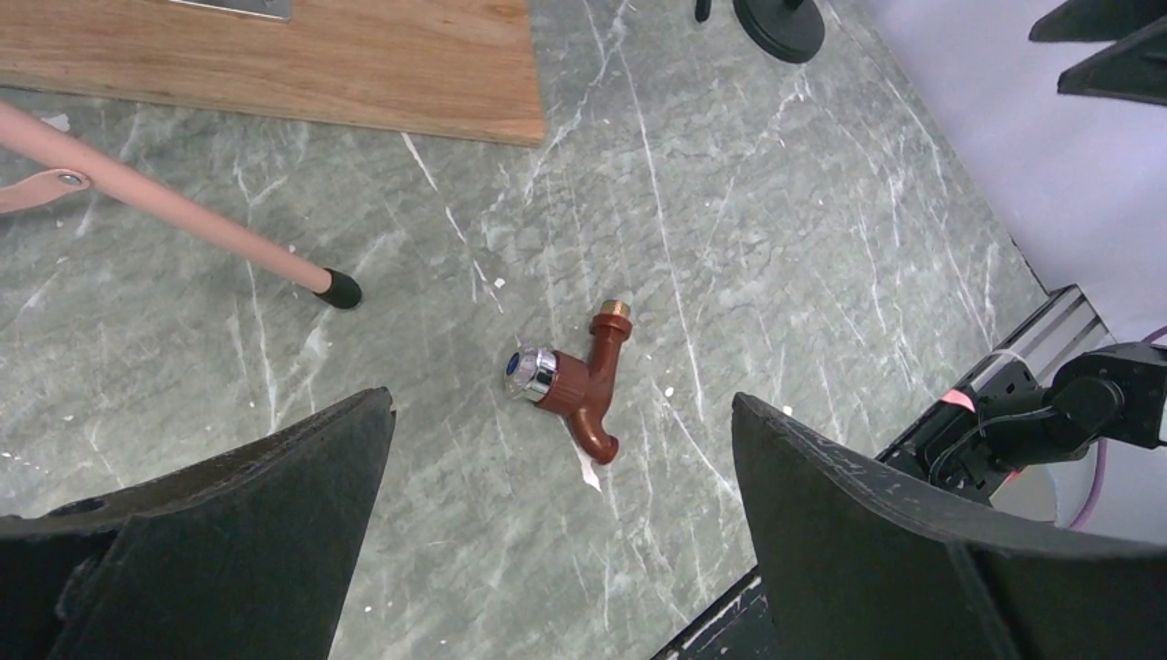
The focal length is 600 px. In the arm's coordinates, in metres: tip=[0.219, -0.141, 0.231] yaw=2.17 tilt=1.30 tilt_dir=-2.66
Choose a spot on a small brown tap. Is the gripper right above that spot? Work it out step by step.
Small brown tap: pixel (569, 385)
Going straight down, the gripper lands at: (418, 497)
Offset right in the image ~ 0.076 m
Offset up in the image ~ 0.067 m
Image right, in the arm's axes = (cos(yaw), sin(yaw)) = (cos(2.17), sin(2.17)) = (-0.564, 0.826)
Image up, in the arm's axes = (-sin(yaw), cos(yaw)) = (-0.826, -0.564)
Move = offset right * image right + offset up * image up = 0.076 * (-0.564, 0.826) + 0.067 * (-0.826, -0.564) = (-0.098, 0.025) m
Target = tip + move = (0.219, -0.141) + (-0.098, 0.025) = (0.121, -0.116) m
Distance to move = sqrt((-0.098)**2 + 0.025**2) = 0.101 m
Lined up (within 0.02 m)? 0.101 >= 0.02, so no
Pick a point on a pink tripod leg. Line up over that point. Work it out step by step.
Pink tripod leg: pixel (30, 136)
Going straight down, the gripper lands at: (418, 497)
Offset right in the image ~ -0.161 m
Offset up in the image ~ 0.093 m
Image right, in the arm's axes = (cos(yaw), sin(yaw)) = (cos(2.17), sin(2.17)) = (-0.564, 0.826)
Image up, in the arm's axes = (-sin(yaw), cos(yaw)) = (-0.826, -0.564)
Move = offset right * image right + offset up * image up = -0.161 * (-0.564, 0.826) + 0.093 * (-0.826, -0.564) = (0.014, -0.185) m
Target = tip + move = (0.219, -0.141) + (0.014, -0.185) = (0.233, -0.326) m
Distance to move = sqrt(0.014**2 + (-0.185)**2) = 0.186 m
Lined up before moving (within 0.02 m)? 0.186 >= 0.02, so no
